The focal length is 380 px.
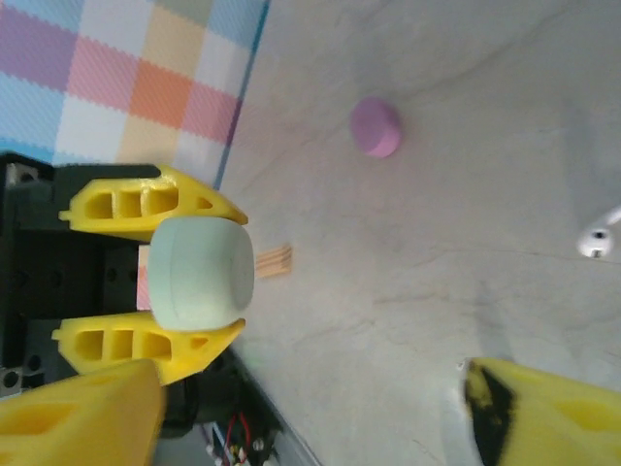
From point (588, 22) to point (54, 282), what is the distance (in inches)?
12.93

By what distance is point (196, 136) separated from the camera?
68.9 cm

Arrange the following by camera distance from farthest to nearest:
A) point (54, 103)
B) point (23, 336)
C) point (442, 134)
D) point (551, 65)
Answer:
1. point (54, 103)
2. point (442, 134)
3. point (551, 65)
4. point (23, 336)

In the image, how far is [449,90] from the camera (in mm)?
311

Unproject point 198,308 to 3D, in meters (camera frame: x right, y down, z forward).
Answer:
(-0.034, 0.023, 0.121)

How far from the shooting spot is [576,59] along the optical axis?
9.35 inches

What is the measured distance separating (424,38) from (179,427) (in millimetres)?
476

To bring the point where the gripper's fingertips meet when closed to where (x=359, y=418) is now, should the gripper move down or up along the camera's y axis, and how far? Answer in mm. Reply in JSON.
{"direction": "down", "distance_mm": 127}

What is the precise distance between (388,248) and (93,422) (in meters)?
0.294

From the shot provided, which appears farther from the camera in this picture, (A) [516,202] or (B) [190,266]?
(A) [516,202]

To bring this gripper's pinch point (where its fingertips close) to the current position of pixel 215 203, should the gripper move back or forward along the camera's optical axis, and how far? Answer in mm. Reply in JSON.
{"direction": "forward", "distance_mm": 53}

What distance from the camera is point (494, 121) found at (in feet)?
0.902

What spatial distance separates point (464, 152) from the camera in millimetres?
291

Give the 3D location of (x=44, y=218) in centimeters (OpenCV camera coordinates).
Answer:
(-10.1, -0.6, 14.6)

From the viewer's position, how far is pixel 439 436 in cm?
27.1

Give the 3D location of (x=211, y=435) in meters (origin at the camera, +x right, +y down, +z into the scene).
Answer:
(-0.138, 0.292, 0.550)

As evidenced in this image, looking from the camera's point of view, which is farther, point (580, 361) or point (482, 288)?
point (482, 288)

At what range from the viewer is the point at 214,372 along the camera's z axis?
50.8 centimetres

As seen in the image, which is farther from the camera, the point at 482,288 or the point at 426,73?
the point at 426,73

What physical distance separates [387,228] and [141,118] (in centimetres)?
48.9

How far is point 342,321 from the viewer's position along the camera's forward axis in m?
0.371

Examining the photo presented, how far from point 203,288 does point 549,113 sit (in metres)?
0.248

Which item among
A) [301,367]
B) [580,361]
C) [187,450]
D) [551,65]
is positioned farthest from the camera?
[187,450]

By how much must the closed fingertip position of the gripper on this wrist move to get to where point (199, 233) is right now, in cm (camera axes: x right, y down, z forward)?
(-3.6, -3.5, 3.1)

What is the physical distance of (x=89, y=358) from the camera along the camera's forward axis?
13.5 cm

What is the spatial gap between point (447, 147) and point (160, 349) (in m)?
0.260

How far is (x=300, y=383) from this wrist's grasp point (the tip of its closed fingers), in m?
0.338
